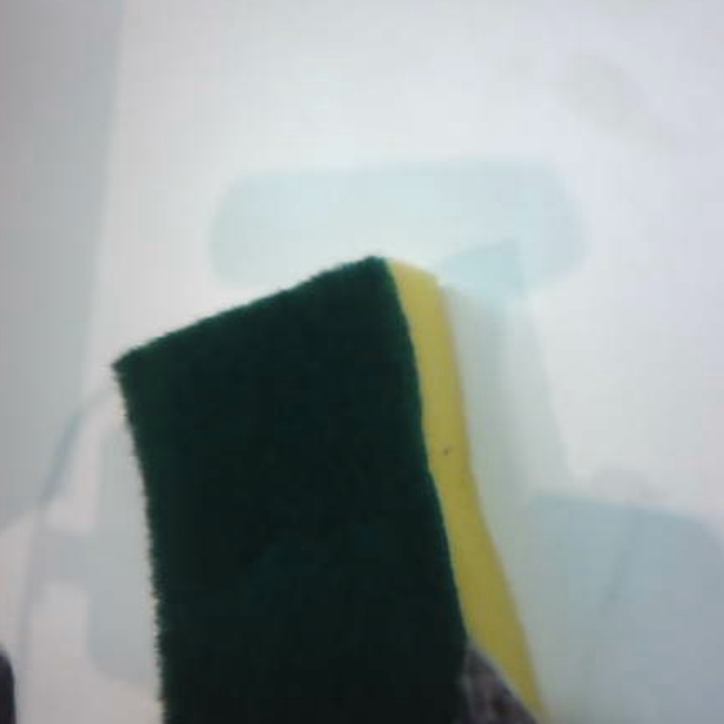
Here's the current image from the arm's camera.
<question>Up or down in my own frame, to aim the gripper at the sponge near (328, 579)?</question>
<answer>down</answer>
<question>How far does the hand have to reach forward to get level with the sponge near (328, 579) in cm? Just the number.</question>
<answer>4</answer>
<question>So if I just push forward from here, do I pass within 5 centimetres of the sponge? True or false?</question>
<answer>true</answer>
